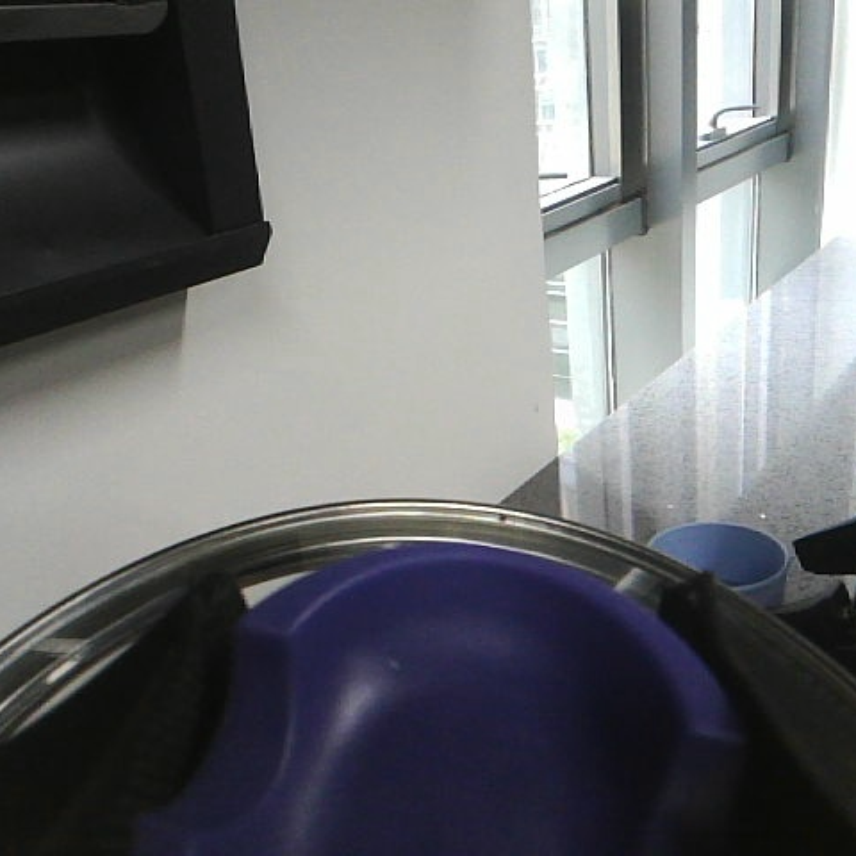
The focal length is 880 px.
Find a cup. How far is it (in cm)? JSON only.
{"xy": [719, 555], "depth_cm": 57.0}
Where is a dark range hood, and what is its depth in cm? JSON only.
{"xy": [43, 163], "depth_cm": 39.9}
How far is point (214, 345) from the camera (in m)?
0.532
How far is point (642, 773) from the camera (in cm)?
8.6
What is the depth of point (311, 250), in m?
0.585
